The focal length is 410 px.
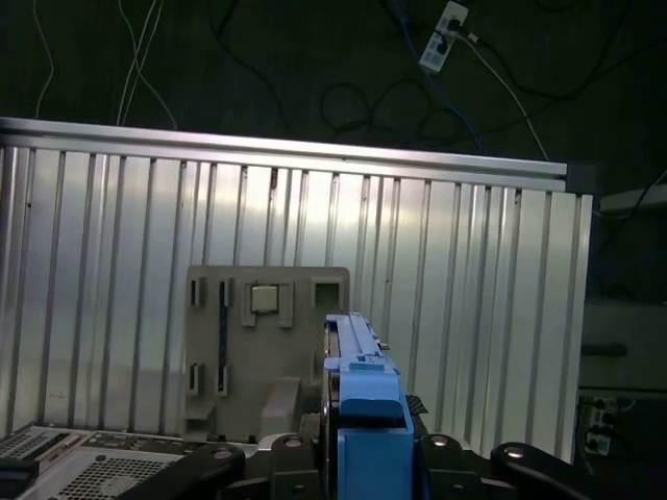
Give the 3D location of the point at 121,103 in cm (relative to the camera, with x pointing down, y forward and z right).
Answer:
(-52.1, 139.6, -71.8)

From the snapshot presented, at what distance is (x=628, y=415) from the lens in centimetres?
135.0

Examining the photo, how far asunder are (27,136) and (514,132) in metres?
1.335

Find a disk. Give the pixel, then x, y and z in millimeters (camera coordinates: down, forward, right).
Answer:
(364,391), at (41, 125, 10)

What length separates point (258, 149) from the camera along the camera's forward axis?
0.538 metres

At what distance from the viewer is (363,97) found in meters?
1.374

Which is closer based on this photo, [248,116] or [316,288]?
[316,288]

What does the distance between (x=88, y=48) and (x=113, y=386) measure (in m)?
1.361

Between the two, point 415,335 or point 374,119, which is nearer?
point 415,335

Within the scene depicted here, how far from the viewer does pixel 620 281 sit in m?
1.369

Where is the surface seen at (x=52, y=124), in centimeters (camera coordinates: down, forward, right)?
(-17.2, 53.4, -36.5)

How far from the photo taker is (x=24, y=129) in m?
0.534

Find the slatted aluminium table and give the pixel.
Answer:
[490,293]

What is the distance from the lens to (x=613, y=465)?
135.6 centimetres

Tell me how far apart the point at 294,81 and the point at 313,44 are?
14.1 cm

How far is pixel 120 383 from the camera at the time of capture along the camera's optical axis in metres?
0.535

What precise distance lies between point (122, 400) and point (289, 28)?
128.1 cm

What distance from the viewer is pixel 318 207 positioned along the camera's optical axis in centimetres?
53.7
